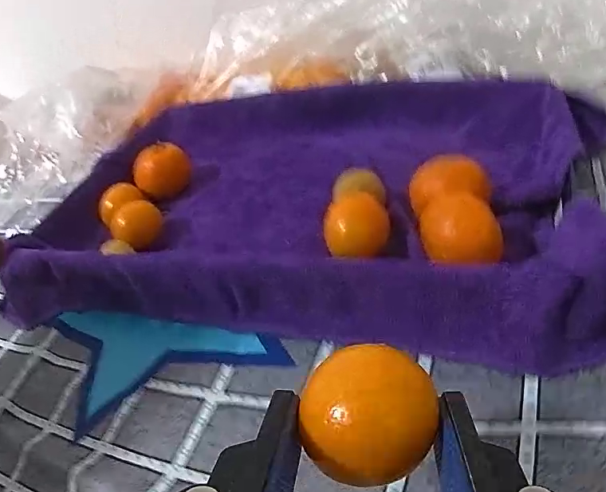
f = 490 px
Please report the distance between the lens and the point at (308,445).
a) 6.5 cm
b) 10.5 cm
b
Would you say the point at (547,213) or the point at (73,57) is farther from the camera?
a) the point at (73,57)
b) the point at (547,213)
a
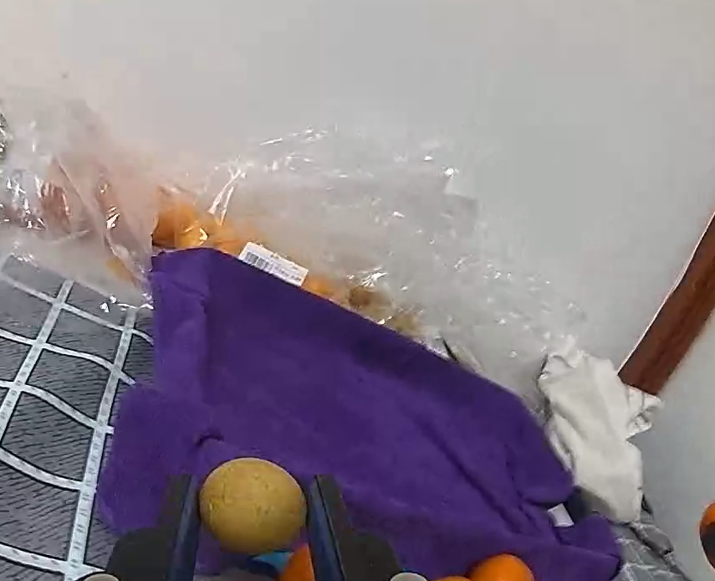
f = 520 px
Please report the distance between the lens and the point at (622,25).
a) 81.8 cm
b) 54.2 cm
b
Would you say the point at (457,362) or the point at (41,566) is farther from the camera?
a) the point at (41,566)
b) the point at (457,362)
b
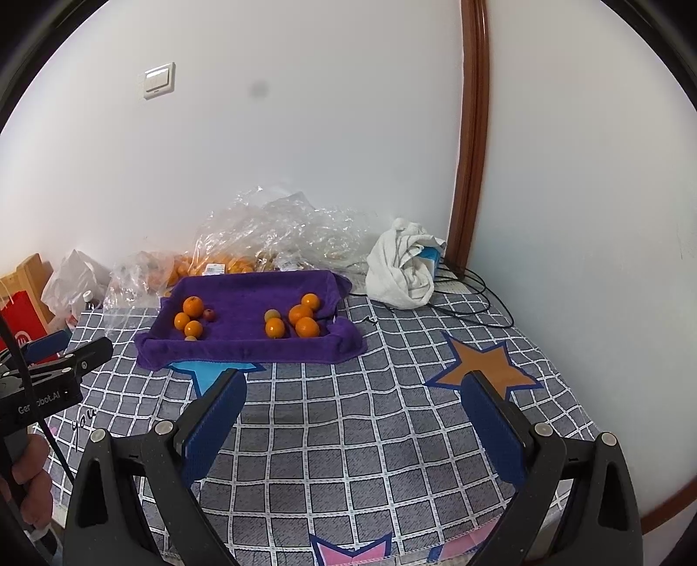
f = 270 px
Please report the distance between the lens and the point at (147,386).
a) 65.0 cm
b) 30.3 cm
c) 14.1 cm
b
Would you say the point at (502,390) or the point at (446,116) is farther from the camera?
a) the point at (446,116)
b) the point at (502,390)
a
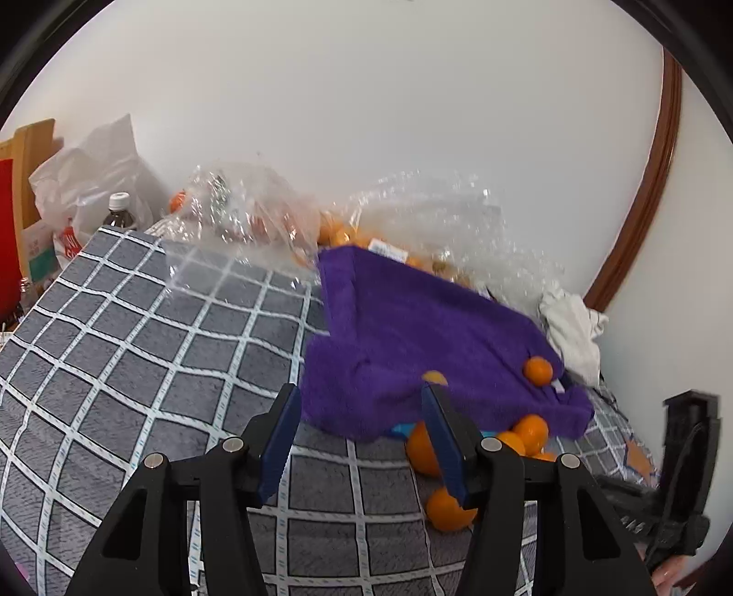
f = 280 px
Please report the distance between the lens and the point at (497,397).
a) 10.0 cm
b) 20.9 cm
b
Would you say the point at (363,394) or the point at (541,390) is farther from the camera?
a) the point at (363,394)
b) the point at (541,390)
b
